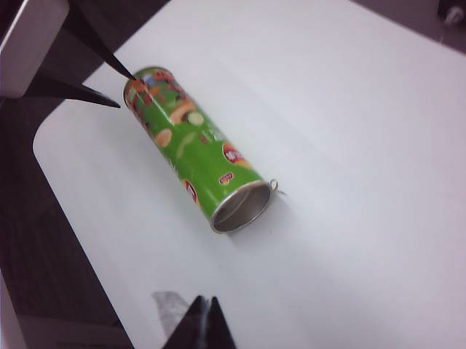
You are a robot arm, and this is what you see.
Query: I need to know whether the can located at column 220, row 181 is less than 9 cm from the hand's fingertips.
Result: Nope
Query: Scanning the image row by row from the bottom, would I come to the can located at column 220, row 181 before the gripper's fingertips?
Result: Nope
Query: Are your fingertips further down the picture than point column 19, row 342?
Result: Nope
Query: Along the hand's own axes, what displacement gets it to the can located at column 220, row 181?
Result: 1.0 cm left, 8.1 cm down, 19.0 cm forward
